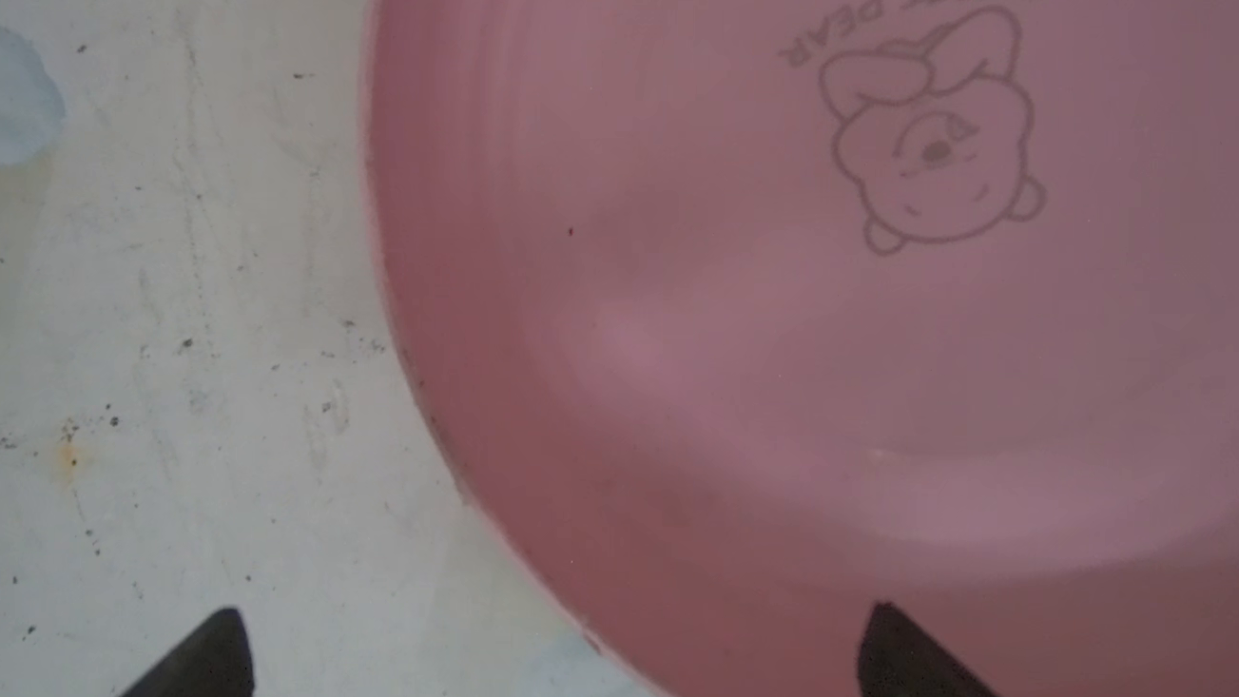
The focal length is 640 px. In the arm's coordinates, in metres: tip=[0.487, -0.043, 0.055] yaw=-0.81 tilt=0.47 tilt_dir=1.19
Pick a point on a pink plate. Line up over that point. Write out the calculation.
Pink plate: pixel (943, 168)
Spot straight below the gripper: (564, 592)
Error right in the image: about 0.066 m
Error up in the image: about 0.068 m
Image right, in the arm's axes = (cos(yaw), sin(yaw)) = (cos(-0.81), sin(-0.81)) = (0.689, -0.724)
Image up, in the arm's axes = (-sin(yaw), cos(yaw)) = (0.724, 0.689)
Move = error right * image right + error up * image up = 0.066 * (0.689, -0.724) + 0.068 * (0.724, 0.689) = (0.095, -0.001) m
Target = tip + move = (0.487, -0.043) + (0.095, -0.001) = (0.582, -0.044) m
Length of the move = sqrt(0.095^2 + (-0.001)^2) = 0.095 m
Lined up before the move (within 0.02 m)? 0.095 >= 0.02, so no
